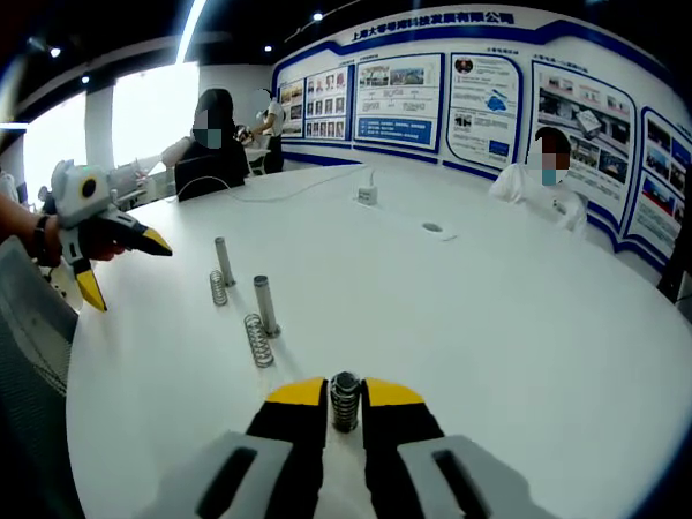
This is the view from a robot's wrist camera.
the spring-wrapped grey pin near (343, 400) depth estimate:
10.8 cm
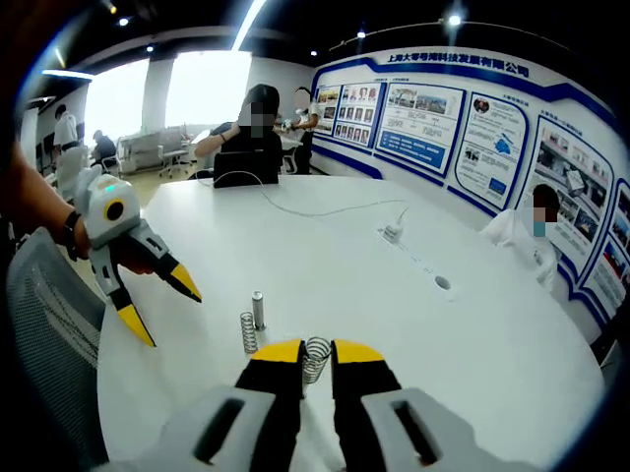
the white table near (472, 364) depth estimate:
20.8 cm
